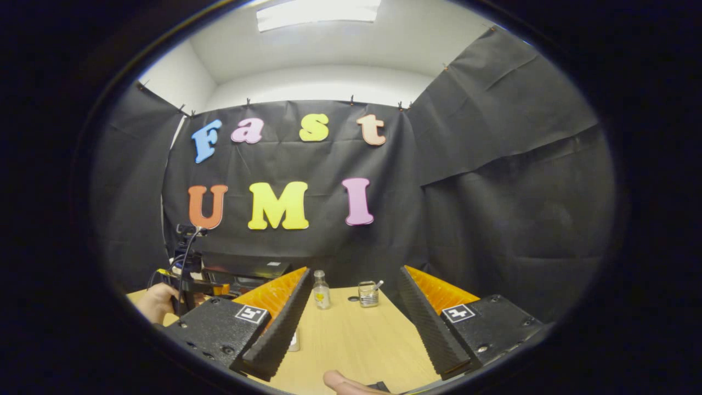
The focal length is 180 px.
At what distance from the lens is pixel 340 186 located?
1.047 m

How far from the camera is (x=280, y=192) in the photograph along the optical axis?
96.6cm

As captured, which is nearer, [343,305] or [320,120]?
[343,305]

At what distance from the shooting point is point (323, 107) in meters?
1.147

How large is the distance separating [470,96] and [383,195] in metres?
0.847

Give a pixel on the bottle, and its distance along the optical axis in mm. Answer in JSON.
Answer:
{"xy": [321, 289], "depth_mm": 596}

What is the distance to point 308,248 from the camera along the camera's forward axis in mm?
932

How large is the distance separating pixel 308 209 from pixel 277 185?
0.809 ft

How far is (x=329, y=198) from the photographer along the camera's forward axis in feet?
3.334

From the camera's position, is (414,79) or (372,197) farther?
(414,79)

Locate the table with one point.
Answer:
(351, 340)

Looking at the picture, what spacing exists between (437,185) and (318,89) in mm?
1338

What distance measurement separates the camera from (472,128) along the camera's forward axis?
0.632m

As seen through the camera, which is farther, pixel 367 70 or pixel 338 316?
pixel 367 70

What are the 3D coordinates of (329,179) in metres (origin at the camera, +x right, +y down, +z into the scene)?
(-0.136, -0.145, 1.030)

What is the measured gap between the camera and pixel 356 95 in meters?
1.274

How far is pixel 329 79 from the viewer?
1338 millimetres

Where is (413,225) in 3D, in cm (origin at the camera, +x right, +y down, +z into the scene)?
(37.3, 16.7, 102.5)

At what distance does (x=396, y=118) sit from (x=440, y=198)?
78.0cm
